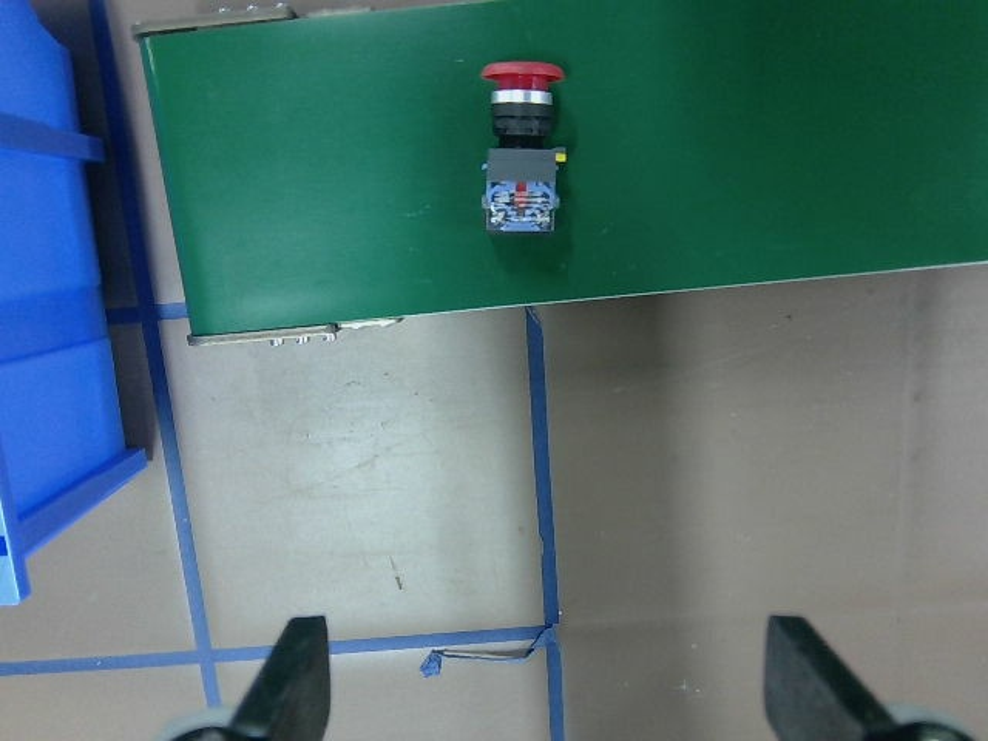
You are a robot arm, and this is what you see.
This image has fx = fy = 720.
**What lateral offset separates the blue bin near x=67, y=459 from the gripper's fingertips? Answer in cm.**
25.1 centimetres left

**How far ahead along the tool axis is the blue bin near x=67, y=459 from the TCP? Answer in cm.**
approximately 23.0 centimetres

